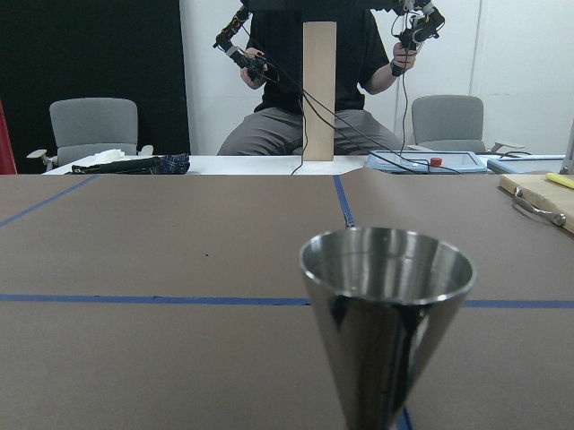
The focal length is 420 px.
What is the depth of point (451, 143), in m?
2.33
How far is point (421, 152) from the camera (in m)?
1.23
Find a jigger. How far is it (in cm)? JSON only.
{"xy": [387, 288], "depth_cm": 14.1}
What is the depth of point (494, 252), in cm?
40.1
